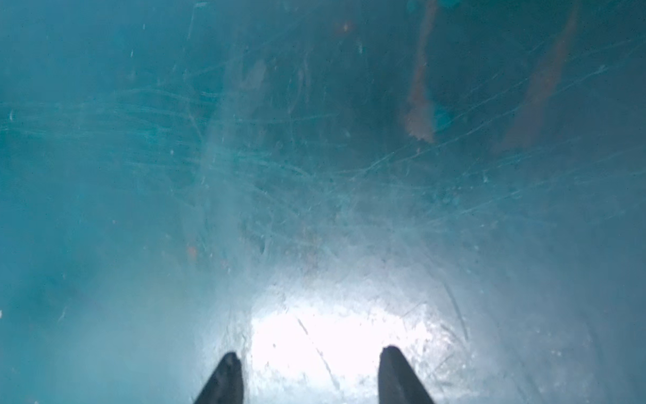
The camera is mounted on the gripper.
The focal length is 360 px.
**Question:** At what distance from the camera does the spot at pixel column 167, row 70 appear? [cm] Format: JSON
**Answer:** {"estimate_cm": 17.9}

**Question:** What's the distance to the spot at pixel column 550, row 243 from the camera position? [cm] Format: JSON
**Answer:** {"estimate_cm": 15.3}

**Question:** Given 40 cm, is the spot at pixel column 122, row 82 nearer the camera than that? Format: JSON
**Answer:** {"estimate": true}

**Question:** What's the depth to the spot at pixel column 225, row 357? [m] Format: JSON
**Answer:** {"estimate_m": 0.090}

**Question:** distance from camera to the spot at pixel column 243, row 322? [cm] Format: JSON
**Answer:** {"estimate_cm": 19.2}

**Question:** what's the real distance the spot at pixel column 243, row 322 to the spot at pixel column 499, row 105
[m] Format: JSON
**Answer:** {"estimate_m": 0.156}

